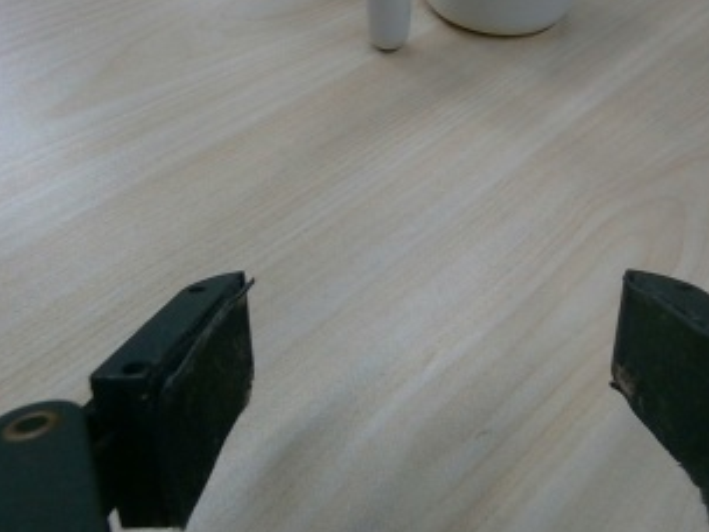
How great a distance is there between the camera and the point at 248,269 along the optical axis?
5.95 inches

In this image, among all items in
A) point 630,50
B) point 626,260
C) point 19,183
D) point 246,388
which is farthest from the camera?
point 630,50

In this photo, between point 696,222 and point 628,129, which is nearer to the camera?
point 696,222

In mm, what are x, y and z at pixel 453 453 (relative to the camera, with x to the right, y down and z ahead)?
(24, 45, 119)

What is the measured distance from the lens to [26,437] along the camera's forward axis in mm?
63

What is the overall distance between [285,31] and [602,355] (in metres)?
0.186

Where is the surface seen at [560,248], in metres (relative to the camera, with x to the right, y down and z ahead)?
(0.065, -0.005, 0.154)

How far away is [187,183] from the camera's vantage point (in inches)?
6.77

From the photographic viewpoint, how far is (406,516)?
11.2 centimetres

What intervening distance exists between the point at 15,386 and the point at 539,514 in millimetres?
130

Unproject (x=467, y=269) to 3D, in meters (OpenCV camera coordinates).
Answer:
(0.034, 0.001, 0.150)

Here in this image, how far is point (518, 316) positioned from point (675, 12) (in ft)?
0.672

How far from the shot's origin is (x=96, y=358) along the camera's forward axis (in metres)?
0.136

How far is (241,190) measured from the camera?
170 millimetres

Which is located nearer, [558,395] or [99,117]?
[558,395]

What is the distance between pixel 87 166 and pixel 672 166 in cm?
20.5

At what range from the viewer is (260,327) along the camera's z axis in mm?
140

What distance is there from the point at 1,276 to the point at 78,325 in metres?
0.031

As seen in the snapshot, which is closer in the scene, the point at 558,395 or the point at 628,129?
the point at 558,395

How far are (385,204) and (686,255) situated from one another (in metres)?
0.097

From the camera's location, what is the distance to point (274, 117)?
0.628ft

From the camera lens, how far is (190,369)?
0.074 m

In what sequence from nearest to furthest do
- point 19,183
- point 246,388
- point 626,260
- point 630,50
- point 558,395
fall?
point 246,388
point 558,395
point 626,260
point 19,183
point 630,50
